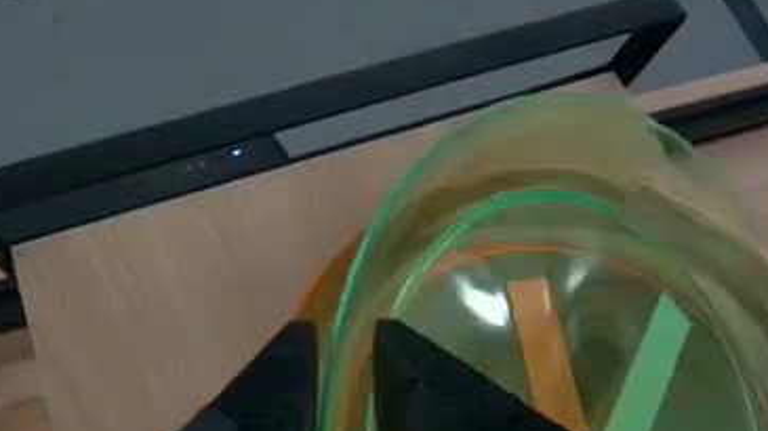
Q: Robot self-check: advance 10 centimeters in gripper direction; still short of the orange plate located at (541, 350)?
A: no
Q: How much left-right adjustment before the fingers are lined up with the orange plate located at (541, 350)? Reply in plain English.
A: The arm's lateral step to align the jaws with the orange plate located at (541, 350) is 5.7 centimeters right.
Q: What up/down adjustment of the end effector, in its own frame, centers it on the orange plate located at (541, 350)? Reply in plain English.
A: The up/down move of the end effector in its own frame that lines it up with the orange plate located at (541, 350) is 3.5 centimeters down.
